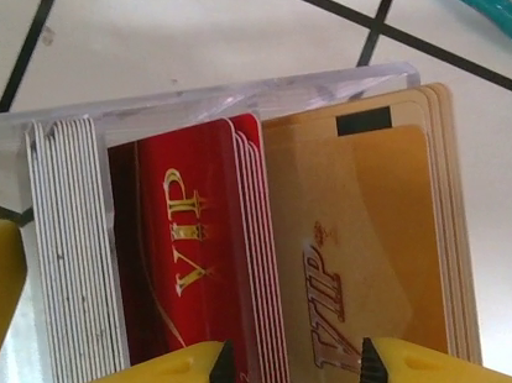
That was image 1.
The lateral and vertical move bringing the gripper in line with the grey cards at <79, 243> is 4.4 cm left and 1.8 cm up.
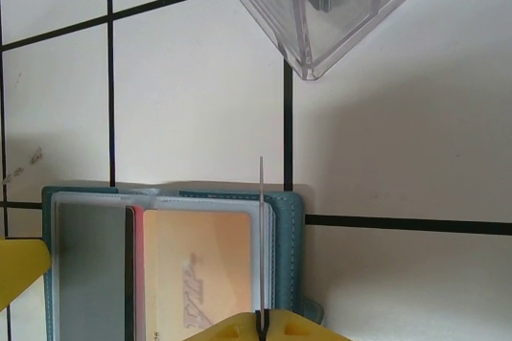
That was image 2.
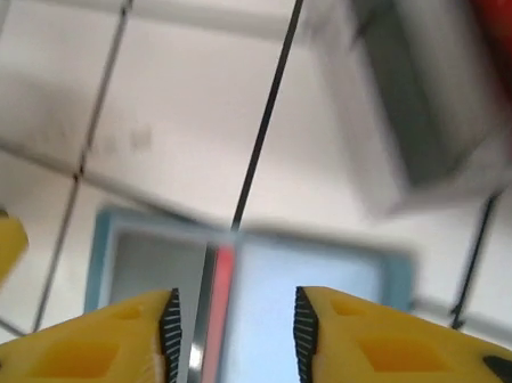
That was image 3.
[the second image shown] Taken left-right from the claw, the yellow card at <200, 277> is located 2.6 cm left.
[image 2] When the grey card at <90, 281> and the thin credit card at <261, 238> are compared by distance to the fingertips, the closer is the thin credit card.
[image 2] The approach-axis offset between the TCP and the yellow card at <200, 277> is 6.0 cm.
